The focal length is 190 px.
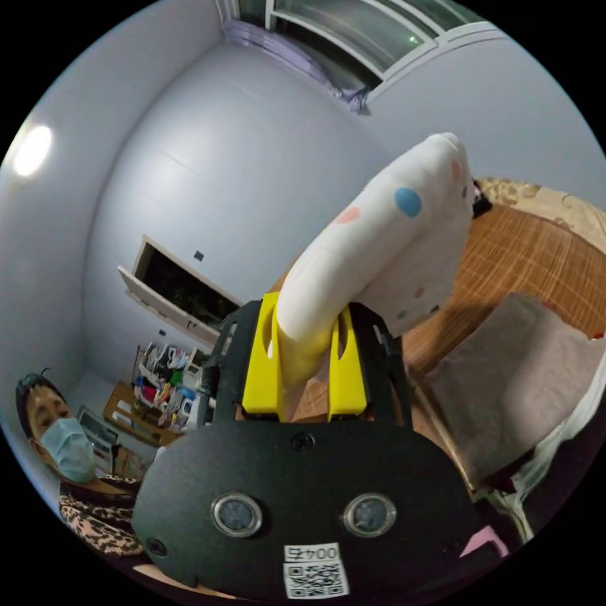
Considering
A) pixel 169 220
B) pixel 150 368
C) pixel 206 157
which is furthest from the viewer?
pixel 150 368

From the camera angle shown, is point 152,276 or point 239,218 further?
point 152,276

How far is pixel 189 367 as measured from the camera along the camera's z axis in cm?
285.3

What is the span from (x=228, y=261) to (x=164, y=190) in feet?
4.465

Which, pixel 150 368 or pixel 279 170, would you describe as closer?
pixel 279 170

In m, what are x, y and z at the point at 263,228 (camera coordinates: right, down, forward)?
(-0.499, -0.937, 2.208)

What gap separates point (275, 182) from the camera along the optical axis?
6.197 ft

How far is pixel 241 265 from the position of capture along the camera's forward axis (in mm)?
2477

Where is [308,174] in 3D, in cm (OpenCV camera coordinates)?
(6.0, -147.8, 184.8)

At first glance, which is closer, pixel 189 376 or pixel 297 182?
pixel 297 182

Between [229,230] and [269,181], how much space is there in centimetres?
79.7

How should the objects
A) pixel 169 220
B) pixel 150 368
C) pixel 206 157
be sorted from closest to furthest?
1. pixel 206 157
2. pixel 169 220
3. pixel 150 368

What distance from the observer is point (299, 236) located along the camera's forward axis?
7.506 ft

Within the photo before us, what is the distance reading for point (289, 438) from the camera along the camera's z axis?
46mm

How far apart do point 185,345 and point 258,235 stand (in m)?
2.522

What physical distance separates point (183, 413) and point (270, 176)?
146.57 inches

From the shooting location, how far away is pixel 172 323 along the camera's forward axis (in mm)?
2866

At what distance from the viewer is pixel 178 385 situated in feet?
8.817

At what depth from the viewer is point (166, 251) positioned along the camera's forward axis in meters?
2.199

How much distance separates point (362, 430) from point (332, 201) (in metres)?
2.384

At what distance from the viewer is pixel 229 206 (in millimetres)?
2021

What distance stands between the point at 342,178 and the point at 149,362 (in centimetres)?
425.1

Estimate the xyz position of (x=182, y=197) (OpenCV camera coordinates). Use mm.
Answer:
(-1554, -1345, 1870)
